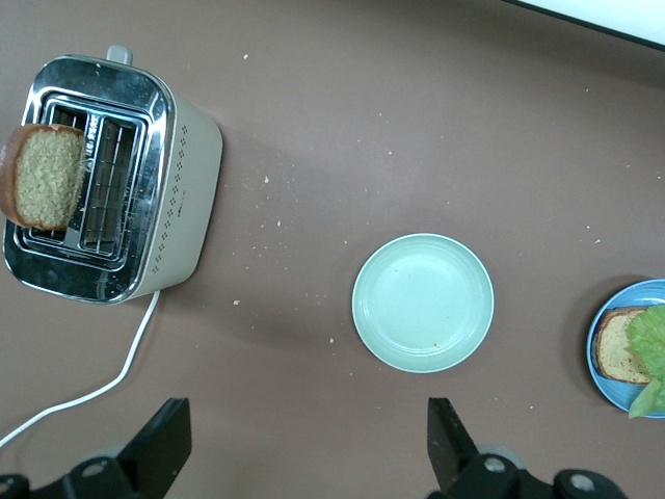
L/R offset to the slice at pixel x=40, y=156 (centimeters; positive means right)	-27.2
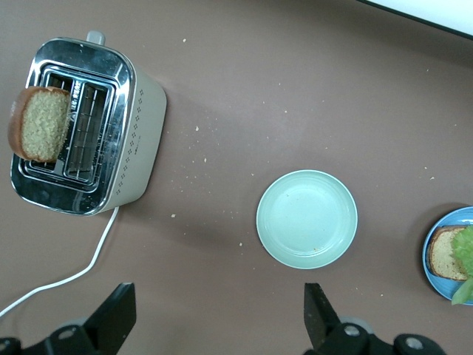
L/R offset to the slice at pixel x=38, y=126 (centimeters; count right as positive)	-26.1
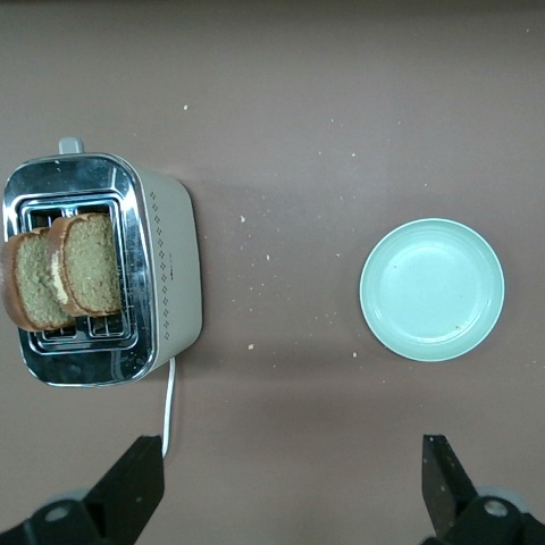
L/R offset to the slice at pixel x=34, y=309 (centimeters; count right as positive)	-27.7
